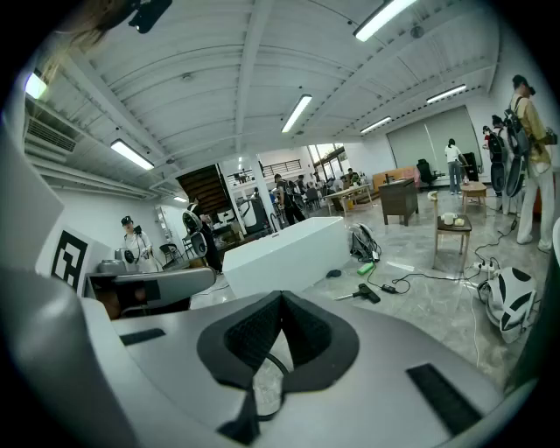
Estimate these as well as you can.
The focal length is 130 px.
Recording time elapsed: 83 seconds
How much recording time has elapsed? 83 seconds
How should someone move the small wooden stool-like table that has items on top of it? Take the items off the top first, then lift it with both hands while keeping clear of the cables on the floor.
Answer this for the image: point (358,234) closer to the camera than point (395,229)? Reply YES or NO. YES
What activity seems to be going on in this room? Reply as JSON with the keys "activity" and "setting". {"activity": "people wearing backpack-like gear standing and working with equipment", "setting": "large indoor workspace"}
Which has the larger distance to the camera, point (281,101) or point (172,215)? point (172,215)
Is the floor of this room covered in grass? No, the floor is hard, smooth and grey.
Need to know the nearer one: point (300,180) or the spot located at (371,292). spot located at (371,292)
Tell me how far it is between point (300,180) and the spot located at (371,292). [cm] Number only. 411
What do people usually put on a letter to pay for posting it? A postage stamp
